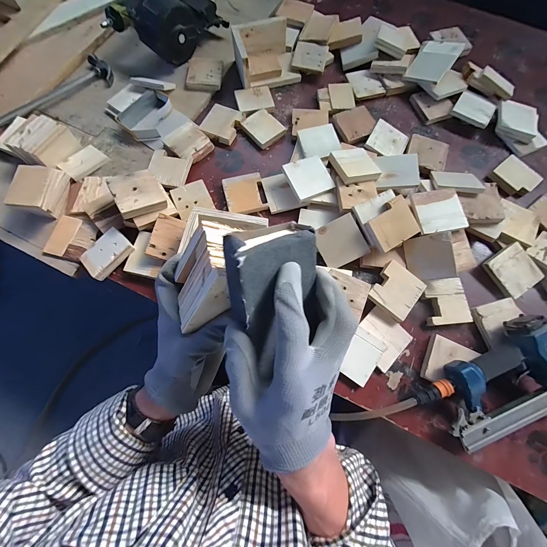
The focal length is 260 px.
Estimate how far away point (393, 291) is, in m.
0.509
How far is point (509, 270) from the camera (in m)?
0.543
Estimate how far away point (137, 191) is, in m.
0.530
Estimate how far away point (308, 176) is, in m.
0.567
